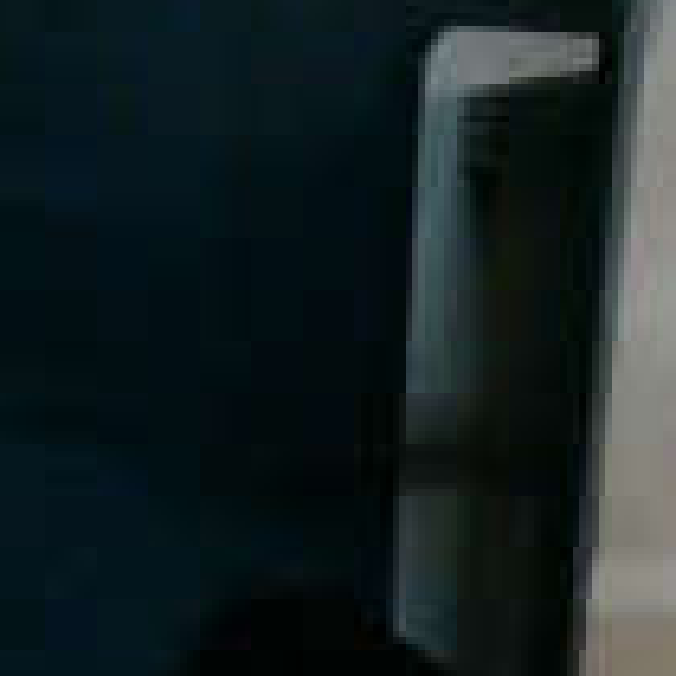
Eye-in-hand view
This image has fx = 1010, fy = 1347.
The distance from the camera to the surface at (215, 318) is 7 in.
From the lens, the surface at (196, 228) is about 7 in away.
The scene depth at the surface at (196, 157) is 7 in.
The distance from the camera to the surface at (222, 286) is 7 in.
